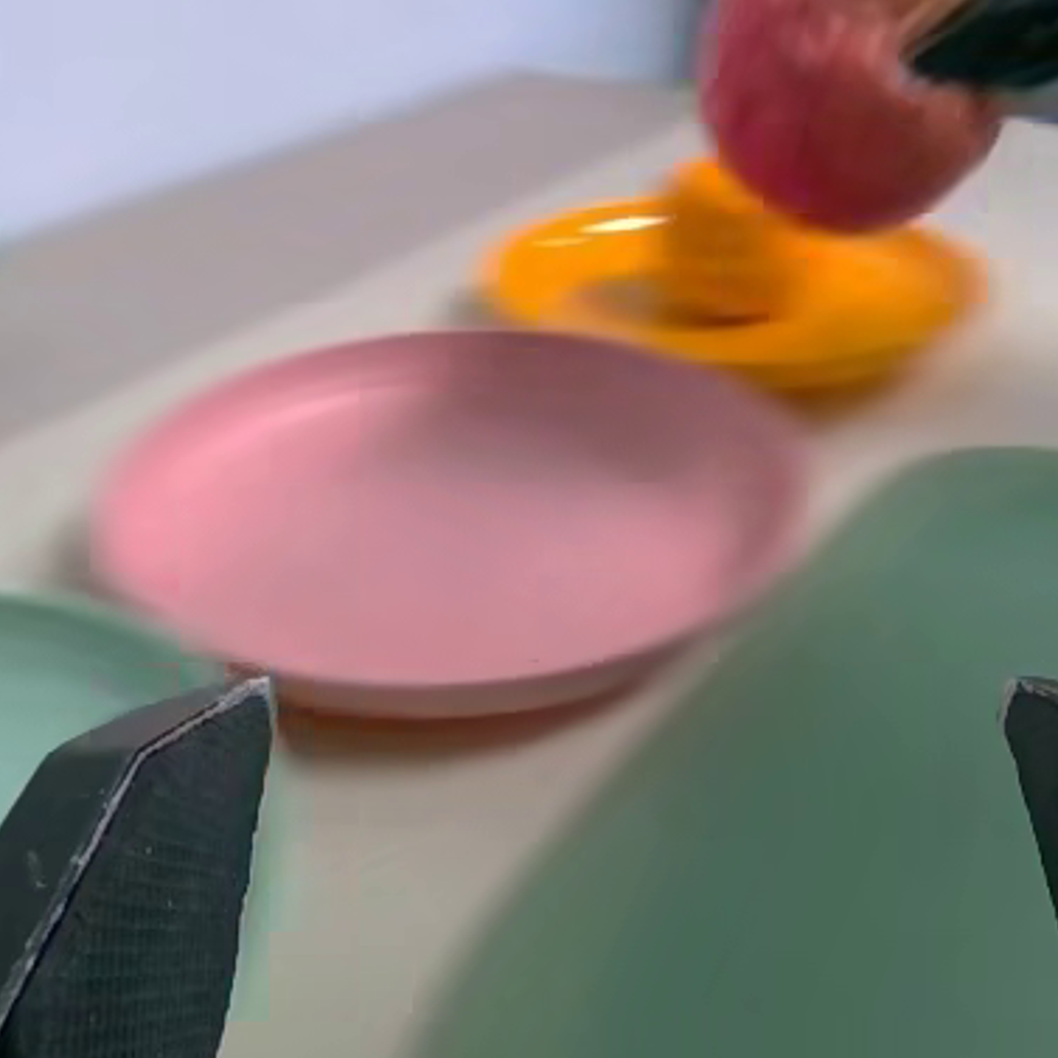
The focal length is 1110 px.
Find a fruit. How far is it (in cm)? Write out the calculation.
Pixel: (815, 110)
Opposite edges: (702, 88), (958, 88)
Span in the image = 958 - 702 = 256 px
Actual span ~ 6.0 cm
Distance from the camera = focal length * actual span / span in the image = 1110 * 6.0 / 256 = 26.0 cm
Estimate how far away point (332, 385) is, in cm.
36.7
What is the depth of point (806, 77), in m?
0.250
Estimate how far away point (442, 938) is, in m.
0.207
